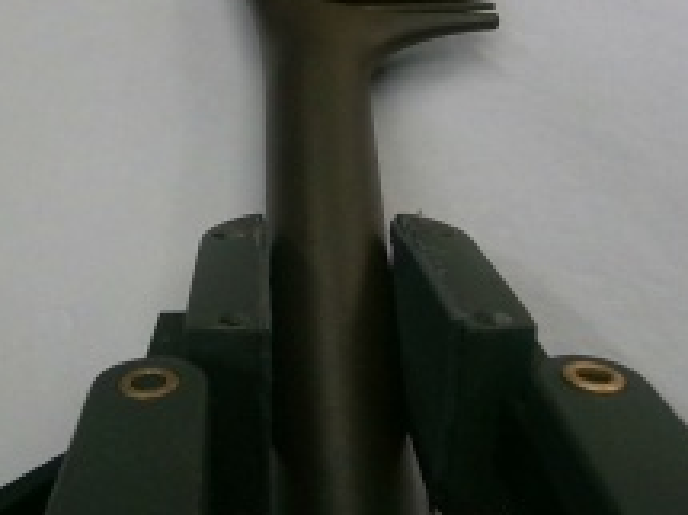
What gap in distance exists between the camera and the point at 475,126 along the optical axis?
13.3 centimetres

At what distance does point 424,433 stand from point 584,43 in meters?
0.095

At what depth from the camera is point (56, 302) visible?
0.387 feet

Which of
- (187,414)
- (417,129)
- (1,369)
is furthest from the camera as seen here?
(417,129)

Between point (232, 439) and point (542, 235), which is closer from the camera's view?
point (232, 439)

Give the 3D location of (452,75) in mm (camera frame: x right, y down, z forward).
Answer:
(20, -35, 138)

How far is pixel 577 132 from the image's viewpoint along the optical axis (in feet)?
0.429

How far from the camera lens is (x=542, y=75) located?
138 millimetres

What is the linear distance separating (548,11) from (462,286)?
9.1cm

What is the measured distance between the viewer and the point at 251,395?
0.071m

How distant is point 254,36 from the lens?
0.148 metres

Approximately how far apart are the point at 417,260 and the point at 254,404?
2.7 cm

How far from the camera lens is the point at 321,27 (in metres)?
0.124

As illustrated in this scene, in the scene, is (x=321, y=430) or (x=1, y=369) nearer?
(x=321, y=430)

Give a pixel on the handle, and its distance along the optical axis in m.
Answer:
(331,372), 0.083 m

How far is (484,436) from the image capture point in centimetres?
7.4

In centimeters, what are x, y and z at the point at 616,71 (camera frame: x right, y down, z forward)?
(5.1, -3.5, 13.8)

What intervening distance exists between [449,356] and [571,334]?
4.6 centimetres
